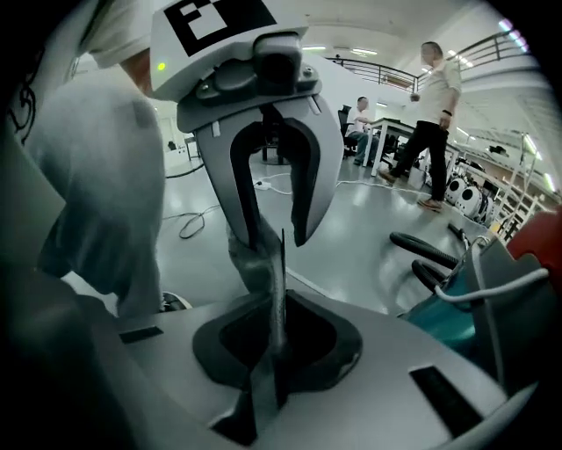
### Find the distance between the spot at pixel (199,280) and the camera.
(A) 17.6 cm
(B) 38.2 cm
B

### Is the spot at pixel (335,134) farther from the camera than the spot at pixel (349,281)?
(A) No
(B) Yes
A

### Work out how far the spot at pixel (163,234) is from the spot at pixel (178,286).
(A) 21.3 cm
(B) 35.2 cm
B

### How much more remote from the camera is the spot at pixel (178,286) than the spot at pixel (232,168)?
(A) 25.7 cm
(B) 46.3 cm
A

